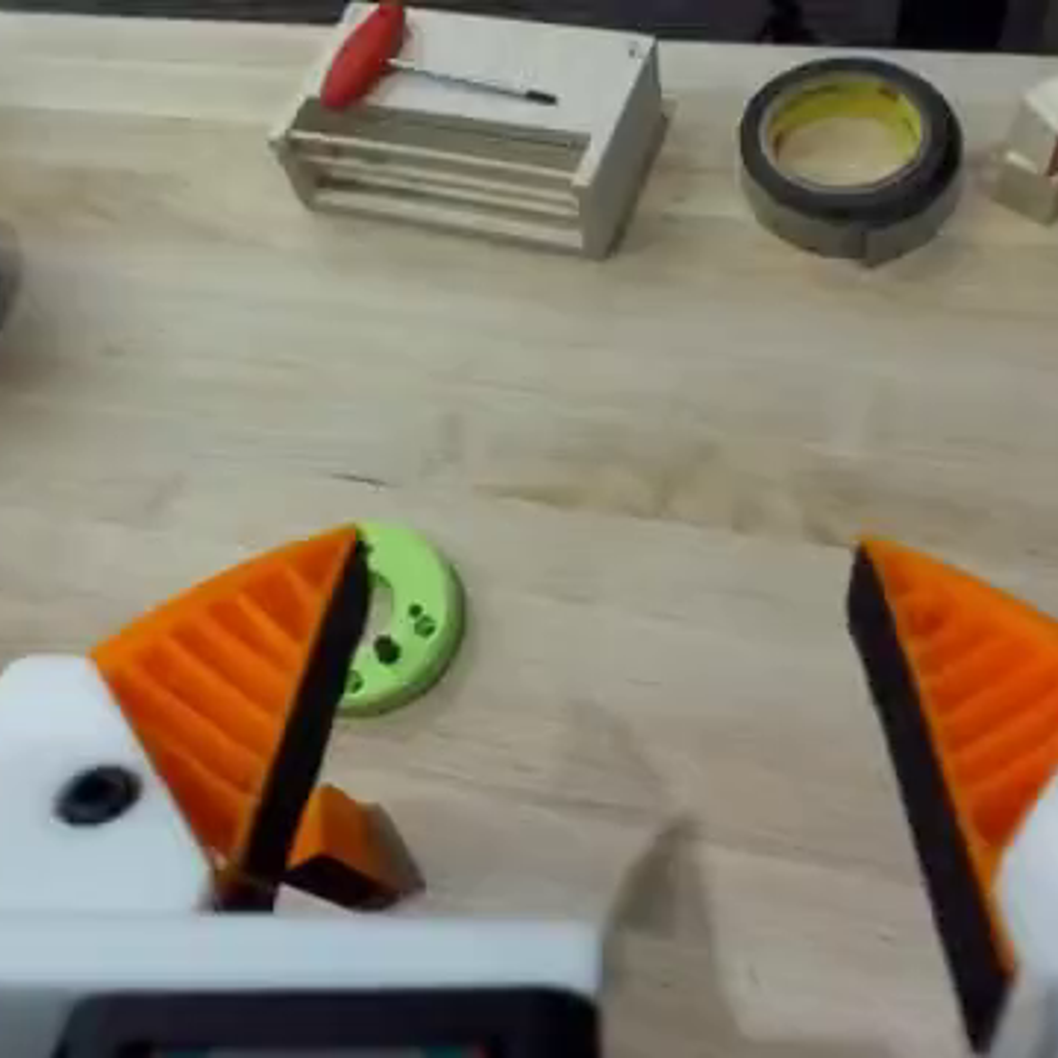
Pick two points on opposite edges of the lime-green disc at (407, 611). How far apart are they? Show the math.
Actual size ≈ 7.7 cm
Endpoints: (398, 705), (416, 533)
Apparent size = √((416 - 398)² + (705 - 533)²) = 173 px
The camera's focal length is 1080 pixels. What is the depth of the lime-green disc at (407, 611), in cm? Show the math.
Distance from the camera = focal length · actual size / apparent size = 1080 · 7.7 / 173 = 48.1 cm
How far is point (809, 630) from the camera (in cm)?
45.9
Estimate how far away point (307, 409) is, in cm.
55.0
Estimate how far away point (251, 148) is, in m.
0.645
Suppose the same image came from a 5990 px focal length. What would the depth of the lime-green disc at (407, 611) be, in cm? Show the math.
Distance from the camera = focal length · actual size / apparent size = 5990 · 7.7 / 173 = 266.6 cm
